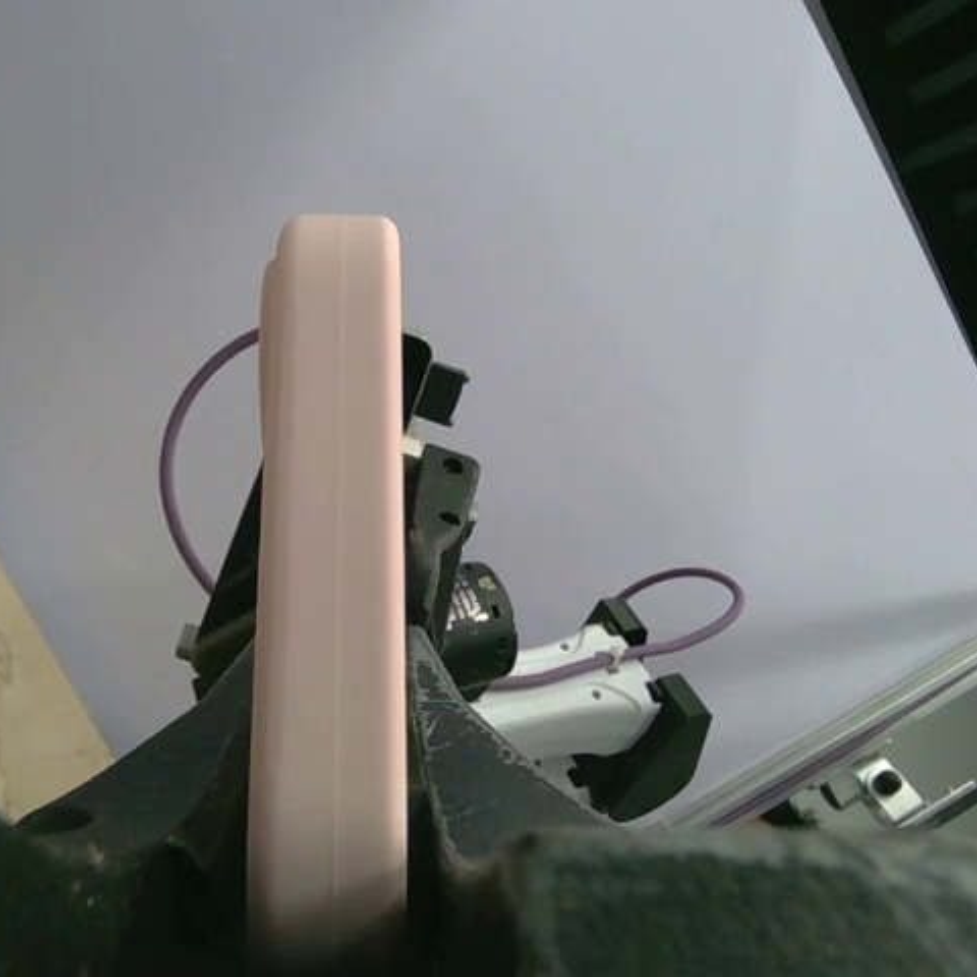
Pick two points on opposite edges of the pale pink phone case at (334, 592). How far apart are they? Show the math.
Actual span ≈ 1.1 cm
Edges: (259, 592), (401, 592)
Span in the image = 401 - 259 = 142 px
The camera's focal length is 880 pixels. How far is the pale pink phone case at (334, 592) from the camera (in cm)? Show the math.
Depth = focal length · actual span / span in the image = 880 · 1.1 / 142 = 6.8 cm
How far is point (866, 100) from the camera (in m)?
2.41
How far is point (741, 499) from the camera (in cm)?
86.0
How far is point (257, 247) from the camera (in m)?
0.81
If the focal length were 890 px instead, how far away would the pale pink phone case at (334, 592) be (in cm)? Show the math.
Depth = focal length · actual span / span in the image = 890 · 1.1 / 142 = 6.9 cm
